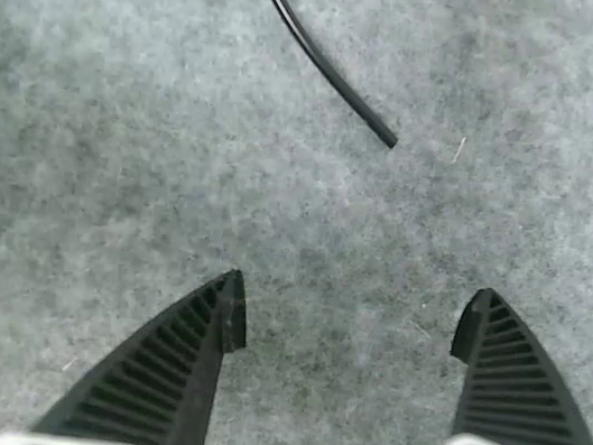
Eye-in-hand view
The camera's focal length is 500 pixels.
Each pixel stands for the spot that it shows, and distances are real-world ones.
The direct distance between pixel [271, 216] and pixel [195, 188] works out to 21 mm.
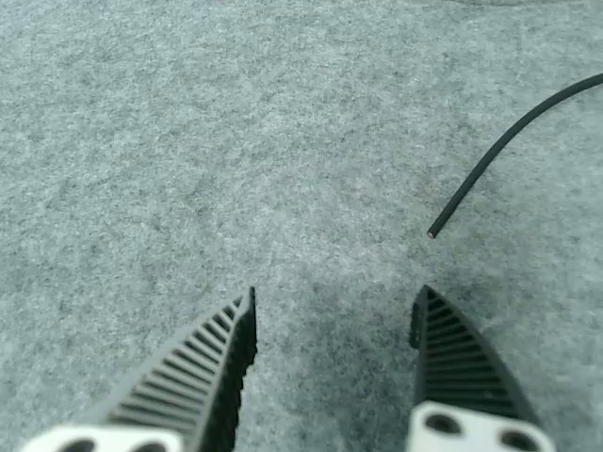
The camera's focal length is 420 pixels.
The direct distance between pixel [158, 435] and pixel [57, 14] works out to 322 mm.
